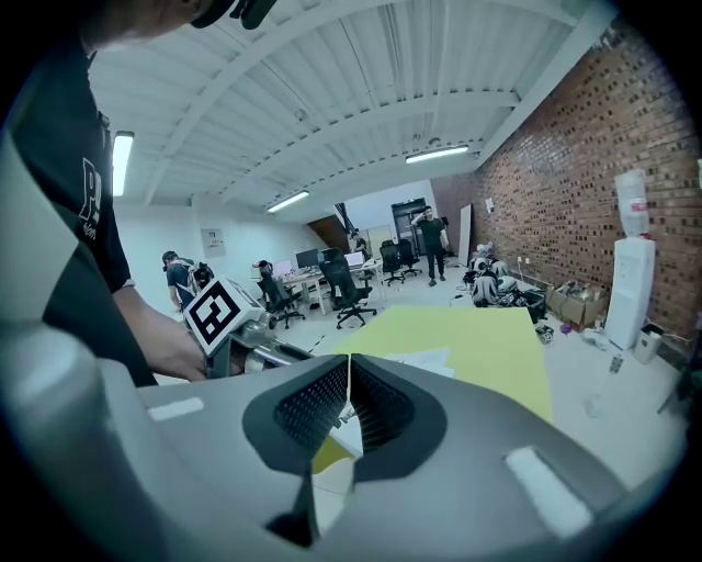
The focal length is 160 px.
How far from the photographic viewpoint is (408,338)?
507 mm

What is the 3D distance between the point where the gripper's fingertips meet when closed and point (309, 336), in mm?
2427

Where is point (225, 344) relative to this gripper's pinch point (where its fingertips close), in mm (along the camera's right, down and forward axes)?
(-117, 15, 27)

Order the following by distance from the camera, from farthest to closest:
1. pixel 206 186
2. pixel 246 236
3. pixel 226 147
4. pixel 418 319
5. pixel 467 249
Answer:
1. pixel 467 249
2. pixel 246 236
3. pixel 206 186
4. pixel 226 147
5. pixel 418 319

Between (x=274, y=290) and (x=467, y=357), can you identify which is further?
(x=274, y=290)

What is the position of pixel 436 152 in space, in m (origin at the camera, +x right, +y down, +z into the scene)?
(1.495, -2.190, 2.359)

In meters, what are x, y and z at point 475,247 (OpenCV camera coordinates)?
(3.639, -0.818, 4.191)

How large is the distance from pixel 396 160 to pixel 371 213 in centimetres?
226.2

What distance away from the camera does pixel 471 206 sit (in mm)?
3921

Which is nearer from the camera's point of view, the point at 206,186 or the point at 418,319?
the point at 418,319

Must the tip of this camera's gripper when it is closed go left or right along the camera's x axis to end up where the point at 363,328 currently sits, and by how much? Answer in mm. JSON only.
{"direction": "right", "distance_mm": 56}

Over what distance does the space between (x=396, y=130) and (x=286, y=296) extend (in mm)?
3460

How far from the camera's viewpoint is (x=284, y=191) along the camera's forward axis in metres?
3.80

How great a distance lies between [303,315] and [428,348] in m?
2.93

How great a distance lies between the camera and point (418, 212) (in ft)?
17.18

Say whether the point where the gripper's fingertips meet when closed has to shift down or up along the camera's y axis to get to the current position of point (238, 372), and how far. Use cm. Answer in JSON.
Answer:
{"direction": "down", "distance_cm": 5.0}

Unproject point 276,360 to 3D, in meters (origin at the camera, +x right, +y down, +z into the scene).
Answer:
(-0.076, 0.086, 0.149)

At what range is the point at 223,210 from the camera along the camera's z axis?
2991mm

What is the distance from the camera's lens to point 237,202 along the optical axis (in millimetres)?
3397

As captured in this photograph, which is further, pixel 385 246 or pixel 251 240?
pixel 385 246

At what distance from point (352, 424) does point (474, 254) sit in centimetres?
475.5

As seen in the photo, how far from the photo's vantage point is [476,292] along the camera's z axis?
1.99 meters

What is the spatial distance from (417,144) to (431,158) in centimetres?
74.5

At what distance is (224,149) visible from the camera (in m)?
1.70

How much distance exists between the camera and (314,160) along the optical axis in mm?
2823

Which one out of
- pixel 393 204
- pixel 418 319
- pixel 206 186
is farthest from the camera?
pixel 393 204

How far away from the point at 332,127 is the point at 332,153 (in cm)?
77.5
